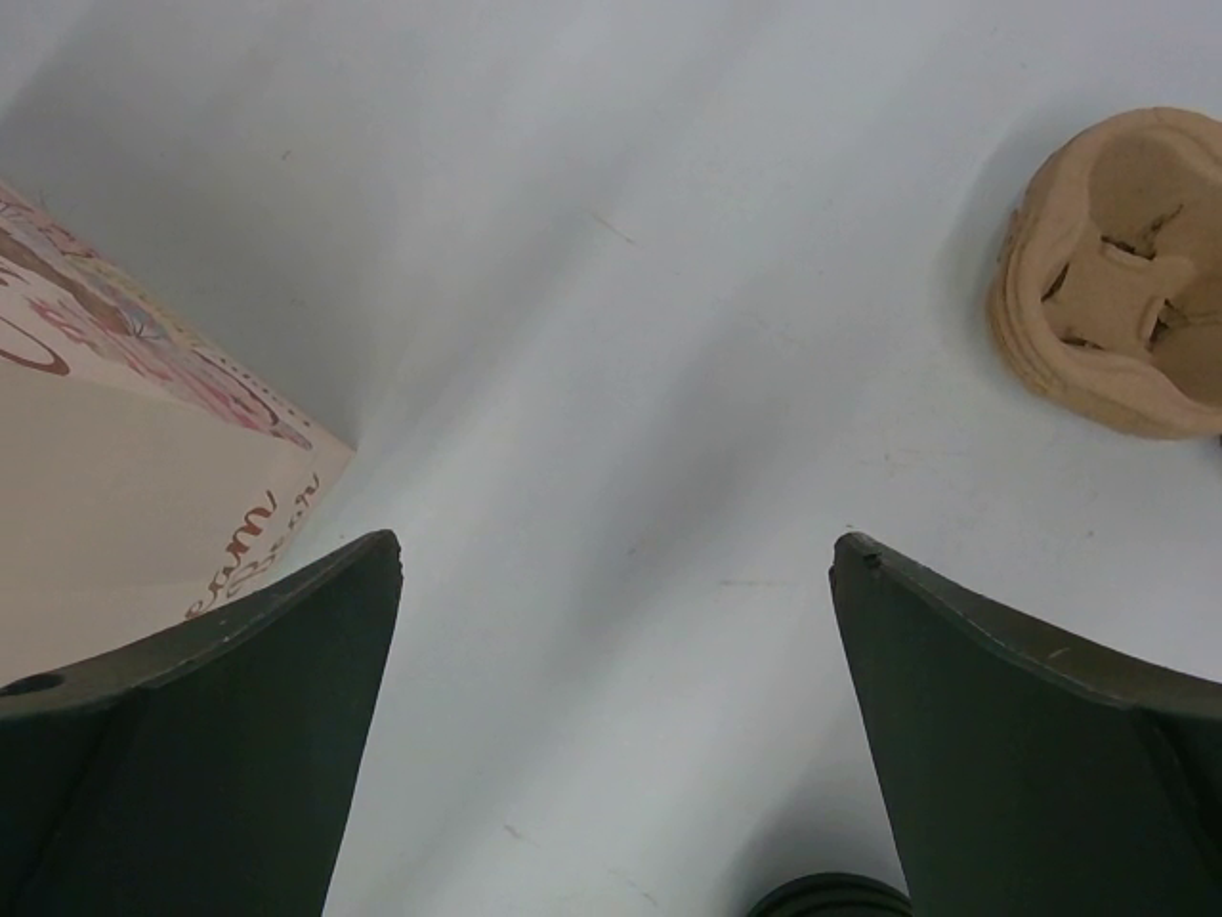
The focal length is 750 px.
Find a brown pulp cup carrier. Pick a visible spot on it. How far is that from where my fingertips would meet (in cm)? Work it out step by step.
Where the fingertips would meet: pixel (613, 548), depth: about 14.9 cm
Brown pulp cup carrier: pixel (1104, 297), depth: about 29.2 cm
Forward = object depth - fingertip depth = 29.2 - 14.9 = 14.3 cm
Right of the fingertips: about 19.3 cm
Down from the fingertips: about -8.3 cm
Distance = sqrt(forward^2 + right^2 + down^2) = sqrt(14.3^2 + 19.3^2 + (-8.3)^2) = 25.4 cm
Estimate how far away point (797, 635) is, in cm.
30.8
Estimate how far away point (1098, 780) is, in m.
0.067
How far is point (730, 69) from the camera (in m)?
0.320
